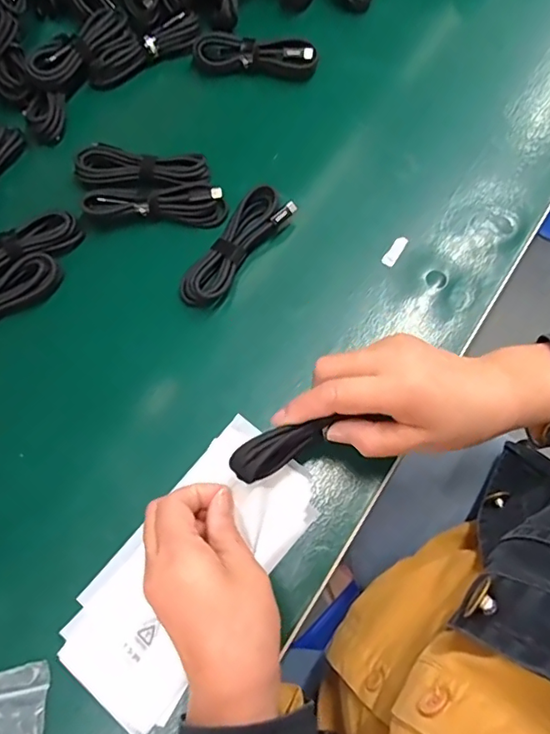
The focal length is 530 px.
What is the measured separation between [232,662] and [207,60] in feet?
1.57

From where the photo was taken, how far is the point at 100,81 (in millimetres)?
486

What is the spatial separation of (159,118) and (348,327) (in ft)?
0.90

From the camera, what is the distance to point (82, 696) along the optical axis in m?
0.32

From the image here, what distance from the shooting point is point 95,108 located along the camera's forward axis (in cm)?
49.4

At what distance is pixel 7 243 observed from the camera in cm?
41.2

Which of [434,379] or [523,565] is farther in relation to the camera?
[434,379]

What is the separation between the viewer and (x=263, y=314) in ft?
1.46

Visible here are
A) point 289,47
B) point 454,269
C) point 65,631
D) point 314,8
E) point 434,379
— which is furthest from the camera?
point 314,8

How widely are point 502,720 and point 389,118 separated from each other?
1.462 ft

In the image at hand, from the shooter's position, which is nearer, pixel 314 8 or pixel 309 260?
pixel 309 260

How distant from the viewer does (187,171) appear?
440mm

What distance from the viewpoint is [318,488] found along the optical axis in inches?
14.33

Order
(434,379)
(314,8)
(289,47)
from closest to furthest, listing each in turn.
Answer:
(434,379) < (289,47) < (314,8)

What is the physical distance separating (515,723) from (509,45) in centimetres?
54.8

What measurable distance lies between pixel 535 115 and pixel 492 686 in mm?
460

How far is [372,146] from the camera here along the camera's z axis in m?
0.46

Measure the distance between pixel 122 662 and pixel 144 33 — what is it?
507mm

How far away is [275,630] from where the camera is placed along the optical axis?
282mm

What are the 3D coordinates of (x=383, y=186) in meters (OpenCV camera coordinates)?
(0.092, -0.152, 0.444)

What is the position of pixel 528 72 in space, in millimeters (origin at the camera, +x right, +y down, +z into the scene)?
(234, -271, 485)

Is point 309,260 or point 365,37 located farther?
point 365,37

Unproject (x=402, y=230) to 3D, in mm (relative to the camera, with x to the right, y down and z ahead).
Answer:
(105, -112, 432)
